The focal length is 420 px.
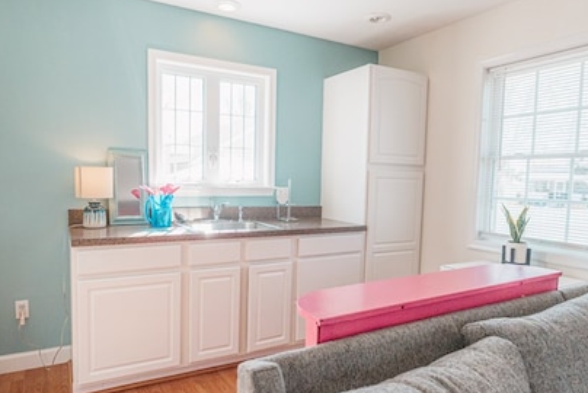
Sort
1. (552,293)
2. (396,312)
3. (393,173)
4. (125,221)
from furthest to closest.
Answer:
(393,173) > (125,221) > (552,293) > (396,312)

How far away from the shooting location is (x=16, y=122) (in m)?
2.52

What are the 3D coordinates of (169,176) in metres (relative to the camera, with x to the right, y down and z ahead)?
(-0.90, -0.14, 3.05)

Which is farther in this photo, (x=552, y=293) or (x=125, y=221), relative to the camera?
(x=125, y=221)

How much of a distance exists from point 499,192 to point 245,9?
2.18 m

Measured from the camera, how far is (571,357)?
1.19m

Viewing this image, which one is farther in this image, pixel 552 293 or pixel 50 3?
pixel 50 3

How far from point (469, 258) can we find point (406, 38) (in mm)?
1842

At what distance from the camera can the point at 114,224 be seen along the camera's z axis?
2759 mm

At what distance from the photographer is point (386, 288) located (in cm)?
130

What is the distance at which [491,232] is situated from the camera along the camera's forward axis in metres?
2.99

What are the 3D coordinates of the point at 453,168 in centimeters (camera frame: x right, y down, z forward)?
(120, -21, 320)

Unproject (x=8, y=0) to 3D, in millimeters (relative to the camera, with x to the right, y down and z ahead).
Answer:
(-1668, -1137, 2482)

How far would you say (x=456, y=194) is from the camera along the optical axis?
10.4 feet

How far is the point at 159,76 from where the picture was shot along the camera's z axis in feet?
9.70

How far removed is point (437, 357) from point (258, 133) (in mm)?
2552

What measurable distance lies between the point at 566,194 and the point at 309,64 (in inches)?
82.6

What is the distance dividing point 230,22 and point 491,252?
2482 mm

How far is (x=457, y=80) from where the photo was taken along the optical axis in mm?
3167

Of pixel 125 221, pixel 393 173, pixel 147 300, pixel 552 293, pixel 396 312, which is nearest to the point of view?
pixel 396 312

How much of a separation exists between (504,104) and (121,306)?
2.76 m

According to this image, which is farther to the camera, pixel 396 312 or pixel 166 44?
pixel 166 44

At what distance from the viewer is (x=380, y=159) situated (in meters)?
3.23
